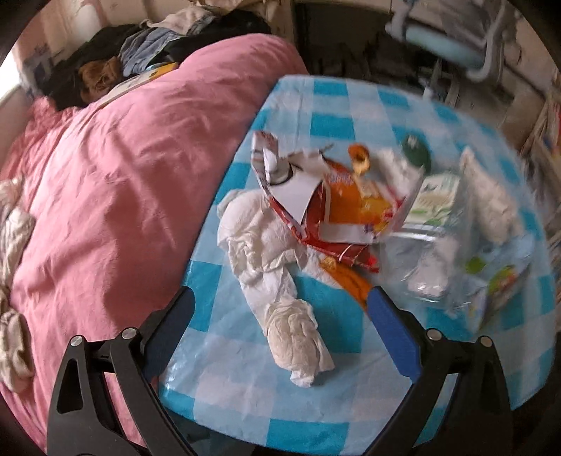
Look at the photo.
Depth of the blue checked table at <333, 119> from the viewer? 9.9 inches
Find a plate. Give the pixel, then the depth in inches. I don't see the plate anywhere in the frame.
Please tell me the depth of the long crumpled white tissue at <256, 242> as seen from the camera. 6.4 inches
Give the pixel coordinates of the pink duvet. <105, 175>
